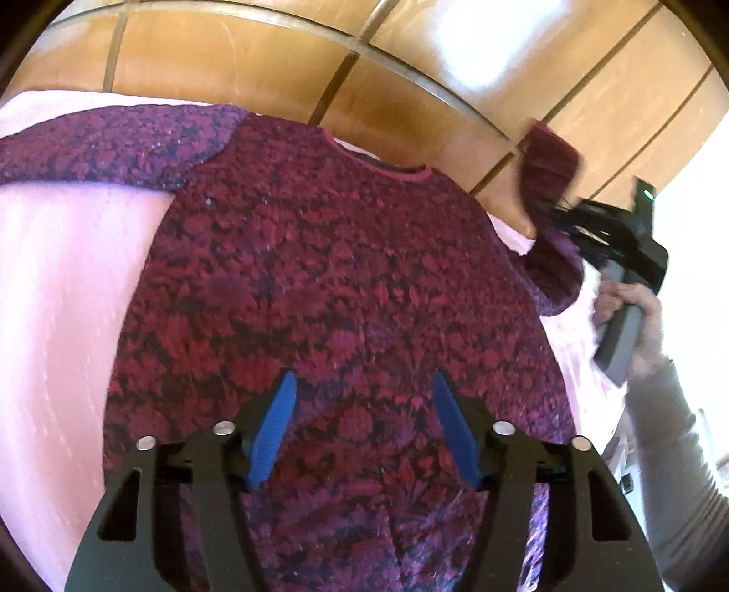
[request] For this image, is the camera closer to the surface at x=474, y=358 or not, when compared with the surface at x=317, y=79? (yes/no)
[reply] yes
[request] What is the Euclidean distance between the surface at x=268, y=178 and the surface at x=259, y=147? Round it.
[reply] 0.05 m
[request] How do the surface at x=343, y=117 and the surface at x=259, y=147 compare, which is closer to the camera?
[reply] the surface at x=259, y=147
[request] Depth to the surface at x=377, y=226, please. Round it.
[reply] 0.24 m
[request] Tell me the distance between the camera and the surface at x=268, y=178. Round it.
[reply] 0.21 m
[request] How far into the scene is the surface at x=513, y=321, counting from the camera? Round it.
[reply] 0.28 m
[request] Tell me the distance between the surface at x=474, y=358 and the surface at x=513, y=321. Round it.
[reply] 0.10 m
